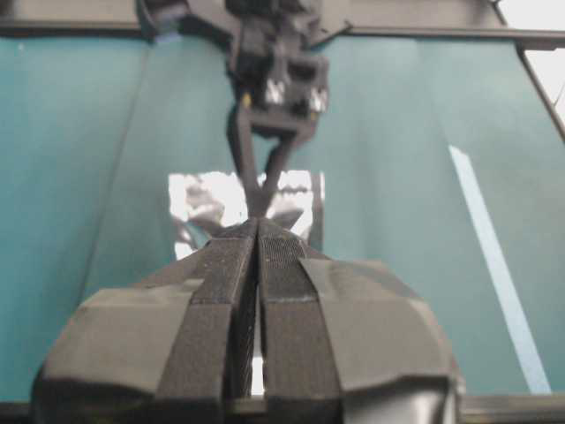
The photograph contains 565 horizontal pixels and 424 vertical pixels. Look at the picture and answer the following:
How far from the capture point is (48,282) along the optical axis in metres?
0.432

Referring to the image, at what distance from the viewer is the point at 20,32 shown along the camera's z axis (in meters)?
0.715

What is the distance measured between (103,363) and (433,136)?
1.784ft

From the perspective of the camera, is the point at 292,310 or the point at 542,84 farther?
the point at 542,84

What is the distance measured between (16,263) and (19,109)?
0.221 m

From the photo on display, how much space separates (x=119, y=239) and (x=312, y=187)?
174 mm

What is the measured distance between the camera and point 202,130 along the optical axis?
571mm

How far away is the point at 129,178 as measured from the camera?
20.35 inches

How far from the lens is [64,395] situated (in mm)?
61

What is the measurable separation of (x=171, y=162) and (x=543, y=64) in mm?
470

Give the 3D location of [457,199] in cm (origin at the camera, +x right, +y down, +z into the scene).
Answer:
(16.6, -0.8, 50.3)

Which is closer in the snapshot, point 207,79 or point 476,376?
point 476,376

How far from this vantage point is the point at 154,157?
539 mm

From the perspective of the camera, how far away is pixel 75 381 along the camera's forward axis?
62 millimetres

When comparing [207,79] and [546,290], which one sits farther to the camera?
[207,79]

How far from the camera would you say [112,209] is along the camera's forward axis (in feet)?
1.599

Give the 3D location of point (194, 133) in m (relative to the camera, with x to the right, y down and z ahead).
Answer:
(-0.078, -0.075, 0.567)
